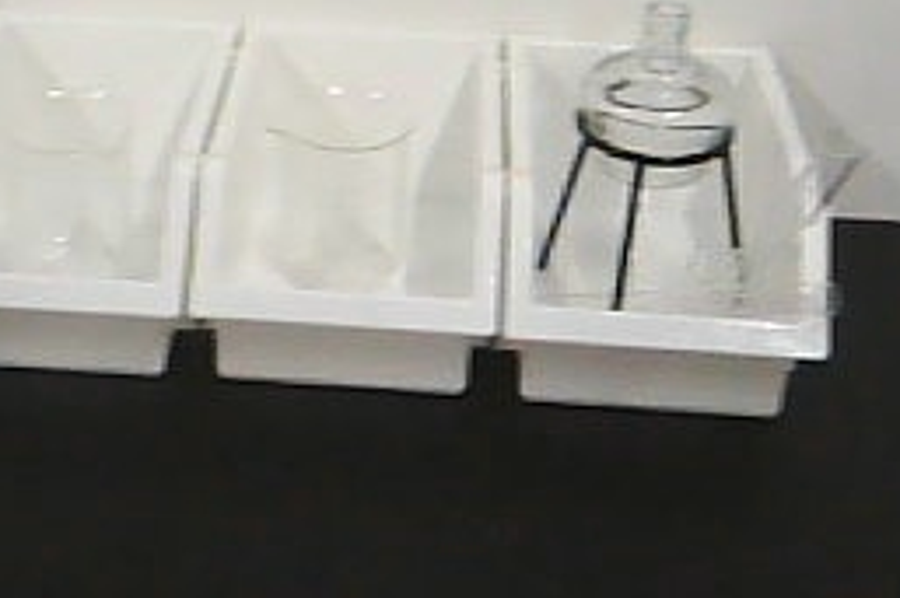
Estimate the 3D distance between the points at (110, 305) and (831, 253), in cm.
36.2
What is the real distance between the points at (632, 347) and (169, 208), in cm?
31.8
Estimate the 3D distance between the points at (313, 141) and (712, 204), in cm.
24.4
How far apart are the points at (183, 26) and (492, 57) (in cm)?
18.8
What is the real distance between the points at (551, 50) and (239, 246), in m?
0.252
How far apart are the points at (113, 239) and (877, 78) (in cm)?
46.4
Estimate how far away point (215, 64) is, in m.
1.052
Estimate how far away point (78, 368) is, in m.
0.910
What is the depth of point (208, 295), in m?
0.872
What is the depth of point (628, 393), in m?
0.876
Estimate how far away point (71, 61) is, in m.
1.065
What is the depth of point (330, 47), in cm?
104.1
